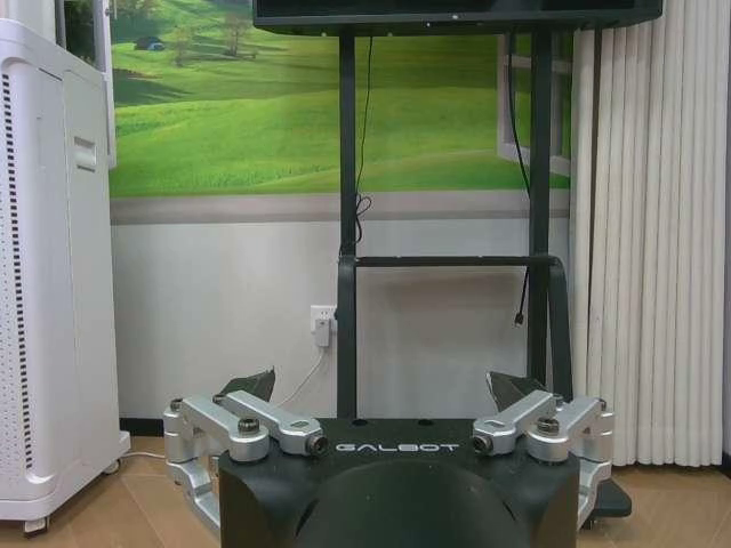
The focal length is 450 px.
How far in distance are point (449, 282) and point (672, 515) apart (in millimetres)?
761

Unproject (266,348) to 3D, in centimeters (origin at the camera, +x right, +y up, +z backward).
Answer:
(-28.9, -22.1, -138.8)

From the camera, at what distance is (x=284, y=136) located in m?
1.329

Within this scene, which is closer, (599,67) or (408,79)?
(599,67)

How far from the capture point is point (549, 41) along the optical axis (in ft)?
3.772

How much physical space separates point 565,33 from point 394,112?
1.688 ft

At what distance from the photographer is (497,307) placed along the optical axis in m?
1.325

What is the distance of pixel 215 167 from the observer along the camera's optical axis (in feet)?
4.435

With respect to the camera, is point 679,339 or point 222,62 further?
point 222,62

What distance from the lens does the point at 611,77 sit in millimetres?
1127

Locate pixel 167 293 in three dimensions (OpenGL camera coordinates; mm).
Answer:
(-603, -50, -1395)

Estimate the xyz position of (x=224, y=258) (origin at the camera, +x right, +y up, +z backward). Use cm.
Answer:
(-41.6, 5.9, -137.3)

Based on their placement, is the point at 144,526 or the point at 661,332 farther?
the point at 661,332

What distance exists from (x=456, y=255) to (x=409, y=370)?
0.376m

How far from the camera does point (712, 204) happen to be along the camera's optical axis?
1.118 metres

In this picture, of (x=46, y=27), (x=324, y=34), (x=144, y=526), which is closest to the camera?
(x=144, y=526)

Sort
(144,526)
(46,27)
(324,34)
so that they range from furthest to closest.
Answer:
(46,27) → (324,34) → (144,526)

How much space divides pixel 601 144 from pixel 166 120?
123.3 centimetres

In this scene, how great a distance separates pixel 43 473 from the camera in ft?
3.027

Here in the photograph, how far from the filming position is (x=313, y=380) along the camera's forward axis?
138.6 centimetres

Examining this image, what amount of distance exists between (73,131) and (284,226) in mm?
575

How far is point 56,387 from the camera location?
3.107 feet

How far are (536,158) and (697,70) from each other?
1.418ft
